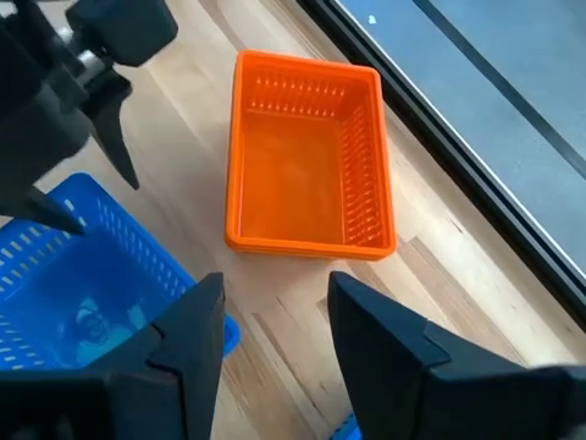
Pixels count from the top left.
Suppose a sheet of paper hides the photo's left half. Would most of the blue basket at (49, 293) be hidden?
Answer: yes
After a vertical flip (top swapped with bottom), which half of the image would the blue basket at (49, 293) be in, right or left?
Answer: left
